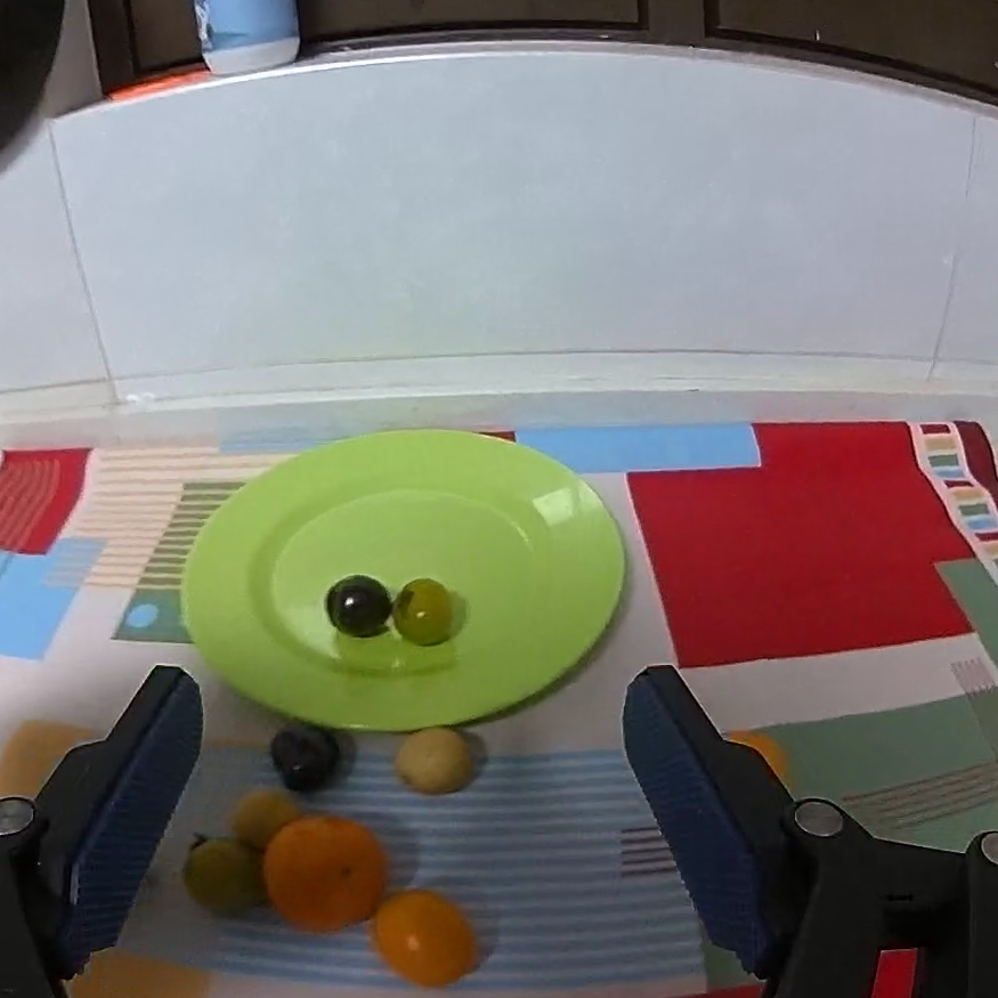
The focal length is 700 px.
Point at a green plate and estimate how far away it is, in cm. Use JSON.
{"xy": [517, 519], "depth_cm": 37.4}
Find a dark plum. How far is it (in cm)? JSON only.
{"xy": [359, 605], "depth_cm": 30.7}
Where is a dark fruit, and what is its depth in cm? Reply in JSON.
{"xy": [305, 755], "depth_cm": 24.8}
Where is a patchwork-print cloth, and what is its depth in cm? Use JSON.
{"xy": [802, 565], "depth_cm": 33.2}
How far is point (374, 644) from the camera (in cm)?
31.4
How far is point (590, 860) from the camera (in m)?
0.222
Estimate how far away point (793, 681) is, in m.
0.275
